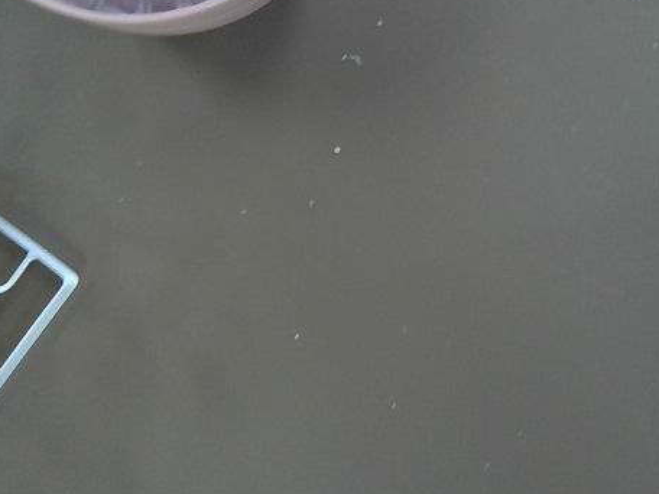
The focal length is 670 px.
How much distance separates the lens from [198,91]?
1.277 feet

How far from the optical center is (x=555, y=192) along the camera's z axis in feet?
1.218

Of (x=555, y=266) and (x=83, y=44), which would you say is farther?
(x=83, y=44)

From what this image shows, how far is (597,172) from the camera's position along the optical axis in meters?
0.370

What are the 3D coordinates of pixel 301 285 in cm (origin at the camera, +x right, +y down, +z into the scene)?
(-1.6, 2.1, 38.1)

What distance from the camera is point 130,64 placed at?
393 millimetres

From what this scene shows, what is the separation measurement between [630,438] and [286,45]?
0.958 feet

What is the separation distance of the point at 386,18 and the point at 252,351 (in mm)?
205

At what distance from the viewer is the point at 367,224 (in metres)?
0.379

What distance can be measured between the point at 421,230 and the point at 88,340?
19.7cm

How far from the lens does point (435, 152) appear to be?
37.7cm

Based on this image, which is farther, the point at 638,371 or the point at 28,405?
the point at 28,405

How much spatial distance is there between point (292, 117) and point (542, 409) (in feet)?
0.704

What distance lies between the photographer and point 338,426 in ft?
1.237

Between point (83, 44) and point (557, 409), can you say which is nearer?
point (557, 409)

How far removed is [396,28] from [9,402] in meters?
0.305

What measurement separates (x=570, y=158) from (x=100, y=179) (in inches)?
10.55

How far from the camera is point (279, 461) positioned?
0.379m

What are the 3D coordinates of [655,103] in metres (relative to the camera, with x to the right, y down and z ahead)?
(0.184, -0.081, 0.368)

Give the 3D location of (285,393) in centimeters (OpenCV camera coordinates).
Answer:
(-2.4, 8.1, 38.0)

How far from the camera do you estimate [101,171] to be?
1.287ft
